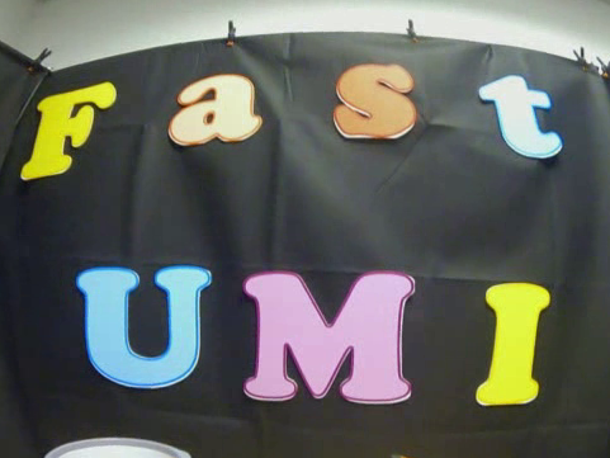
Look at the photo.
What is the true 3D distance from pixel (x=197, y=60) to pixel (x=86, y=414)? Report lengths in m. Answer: Looks like 0.743 metres.
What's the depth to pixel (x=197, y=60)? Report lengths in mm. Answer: Roughly 680 millimetres.
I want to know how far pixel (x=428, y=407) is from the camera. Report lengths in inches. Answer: The camera is 19.9 inches from pixel (x=428, y=407).
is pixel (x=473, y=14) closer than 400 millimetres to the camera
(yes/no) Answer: no
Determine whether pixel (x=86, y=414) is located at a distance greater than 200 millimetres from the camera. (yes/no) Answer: yes
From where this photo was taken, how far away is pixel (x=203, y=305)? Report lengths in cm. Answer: About 56.8 centimetres from the camera.
